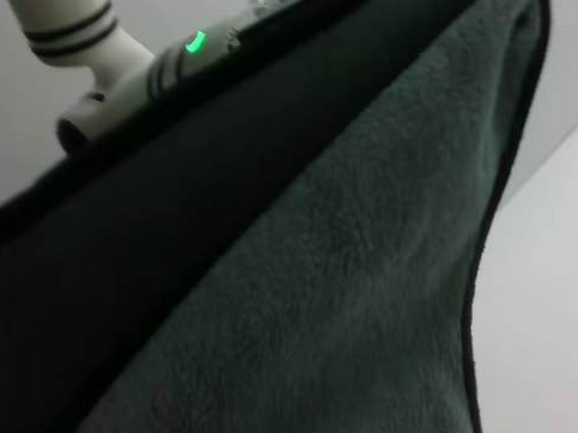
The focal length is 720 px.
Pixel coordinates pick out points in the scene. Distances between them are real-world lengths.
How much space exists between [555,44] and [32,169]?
58.1cm

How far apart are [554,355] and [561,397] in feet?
0.145

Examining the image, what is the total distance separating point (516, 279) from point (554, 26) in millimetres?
293

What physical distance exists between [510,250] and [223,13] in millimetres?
404

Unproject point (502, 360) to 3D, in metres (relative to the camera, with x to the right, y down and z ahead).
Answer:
(0.210, 0.142, 0.719)

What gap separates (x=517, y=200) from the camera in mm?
843

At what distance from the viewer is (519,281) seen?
2.522 feet

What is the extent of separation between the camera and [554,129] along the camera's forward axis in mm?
850

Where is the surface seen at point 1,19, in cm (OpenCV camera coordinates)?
(-23.0, -15.9, 59.0)

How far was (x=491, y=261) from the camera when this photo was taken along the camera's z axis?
80.6 cm

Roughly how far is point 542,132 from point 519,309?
0.226 m

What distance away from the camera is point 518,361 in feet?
2.323

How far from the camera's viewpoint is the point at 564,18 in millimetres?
820

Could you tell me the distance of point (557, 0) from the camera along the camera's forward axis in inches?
31.89

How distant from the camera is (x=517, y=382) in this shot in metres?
0.696

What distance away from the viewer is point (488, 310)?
0.765m

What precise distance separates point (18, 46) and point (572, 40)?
0.601 m

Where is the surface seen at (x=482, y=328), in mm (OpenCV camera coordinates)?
(201, 116, 753)
